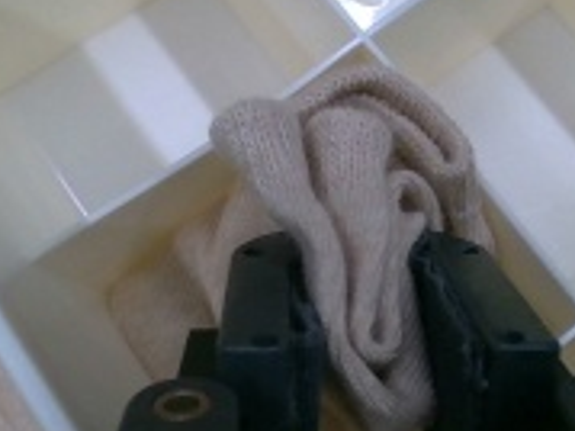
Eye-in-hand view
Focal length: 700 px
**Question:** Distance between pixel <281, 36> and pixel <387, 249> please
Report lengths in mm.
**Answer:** Around 80 mm.

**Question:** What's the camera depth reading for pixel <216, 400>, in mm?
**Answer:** Around 63 mm.

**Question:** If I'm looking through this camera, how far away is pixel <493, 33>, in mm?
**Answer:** Around 162 mm.

